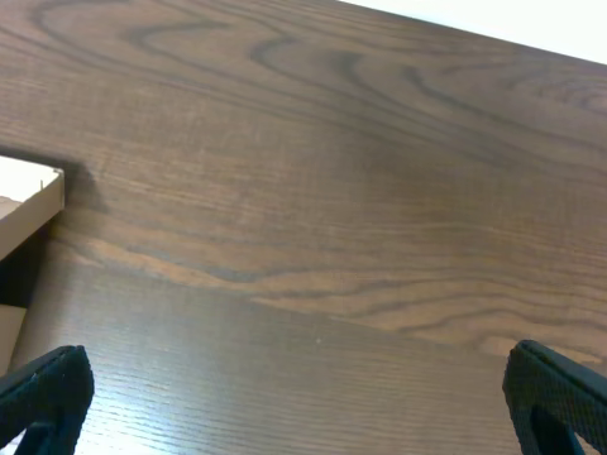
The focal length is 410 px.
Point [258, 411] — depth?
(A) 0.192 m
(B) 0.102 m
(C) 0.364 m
C
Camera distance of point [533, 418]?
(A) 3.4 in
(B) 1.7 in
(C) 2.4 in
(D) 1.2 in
A
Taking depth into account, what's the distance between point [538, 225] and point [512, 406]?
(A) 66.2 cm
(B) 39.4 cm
B
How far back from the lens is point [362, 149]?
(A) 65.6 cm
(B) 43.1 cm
B
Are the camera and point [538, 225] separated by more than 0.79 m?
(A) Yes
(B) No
B
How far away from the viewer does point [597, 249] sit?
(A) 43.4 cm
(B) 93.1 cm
A
